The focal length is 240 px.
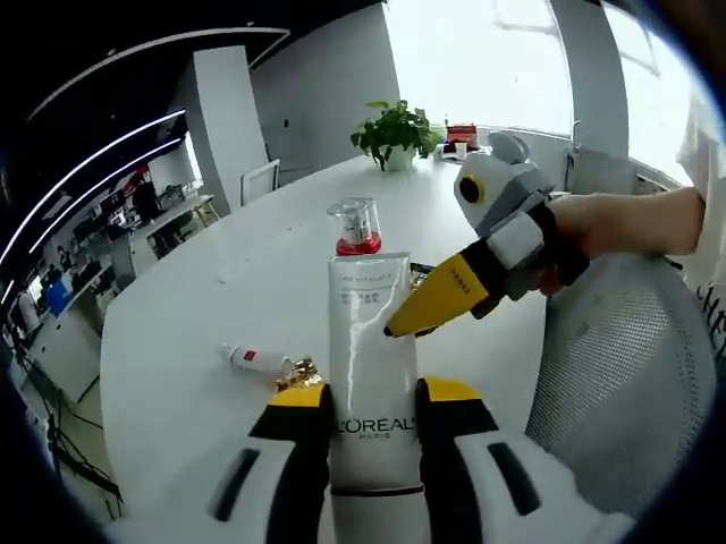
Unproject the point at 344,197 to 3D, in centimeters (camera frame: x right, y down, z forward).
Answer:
(-8.0, -24.9, 78.6)

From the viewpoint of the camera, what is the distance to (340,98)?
2.312 m

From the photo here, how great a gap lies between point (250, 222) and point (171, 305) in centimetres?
44.0

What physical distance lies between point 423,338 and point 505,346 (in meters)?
0.102

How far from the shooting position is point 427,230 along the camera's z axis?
1.622 ft

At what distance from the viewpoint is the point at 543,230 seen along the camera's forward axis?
11.4 centimetres

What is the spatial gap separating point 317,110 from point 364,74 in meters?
0.830

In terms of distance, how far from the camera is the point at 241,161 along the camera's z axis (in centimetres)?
236.9

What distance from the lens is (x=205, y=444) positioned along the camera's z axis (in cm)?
17.6

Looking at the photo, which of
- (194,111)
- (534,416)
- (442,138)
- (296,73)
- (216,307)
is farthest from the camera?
(296,73)

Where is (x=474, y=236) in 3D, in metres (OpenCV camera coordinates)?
(0.216, -0.070, 0.445)

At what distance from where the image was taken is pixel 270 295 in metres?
0.400

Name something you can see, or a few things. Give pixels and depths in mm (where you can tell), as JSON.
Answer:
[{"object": "potted plant", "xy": [395, 134], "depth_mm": 867}, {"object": "white round counter", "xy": [203, 329], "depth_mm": 348}, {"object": "small white bottle", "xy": [259, 362], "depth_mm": 245}, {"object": "mesh chair", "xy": [618, 374]}]

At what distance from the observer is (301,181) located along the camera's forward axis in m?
1.203

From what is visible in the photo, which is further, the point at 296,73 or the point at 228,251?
the point at 296,73

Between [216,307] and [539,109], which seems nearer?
[216,307]

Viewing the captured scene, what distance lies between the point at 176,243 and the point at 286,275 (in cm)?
327.6

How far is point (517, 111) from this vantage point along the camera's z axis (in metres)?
1.523
